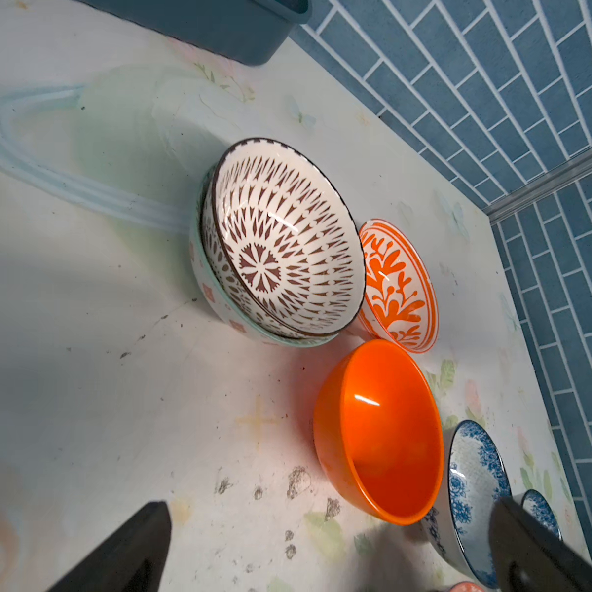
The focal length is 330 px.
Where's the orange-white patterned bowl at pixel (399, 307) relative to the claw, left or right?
Right.
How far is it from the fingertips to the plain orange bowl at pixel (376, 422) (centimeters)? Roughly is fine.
Approximately 18 cm.
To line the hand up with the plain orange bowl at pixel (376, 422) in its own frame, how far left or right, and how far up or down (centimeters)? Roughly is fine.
4 cm right, 10 cm down.
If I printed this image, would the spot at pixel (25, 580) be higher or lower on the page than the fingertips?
Lower.
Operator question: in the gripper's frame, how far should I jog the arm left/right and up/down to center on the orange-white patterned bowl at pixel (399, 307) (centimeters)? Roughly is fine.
7 cm right, 4 cm down.
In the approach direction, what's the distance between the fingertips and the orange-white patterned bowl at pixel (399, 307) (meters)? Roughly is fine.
Approximately 0.22 m.
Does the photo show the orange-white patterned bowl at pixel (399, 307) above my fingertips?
Yes.
